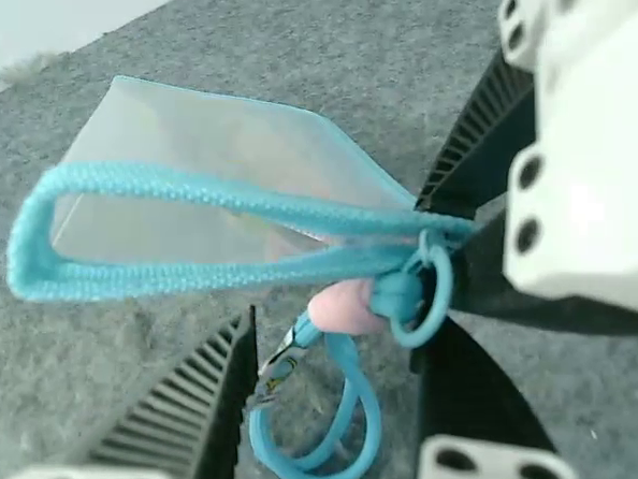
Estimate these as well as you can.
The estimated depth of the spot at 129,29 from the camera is 40.3 cm.
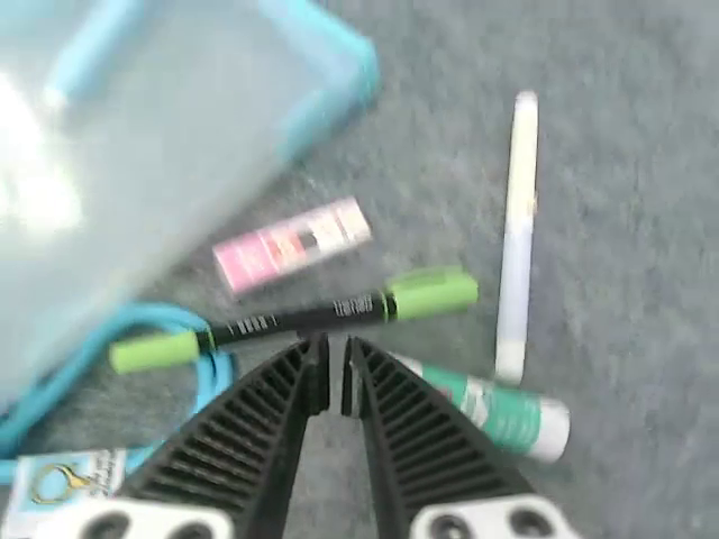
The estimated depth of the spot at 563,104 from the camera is 27.5 cm.
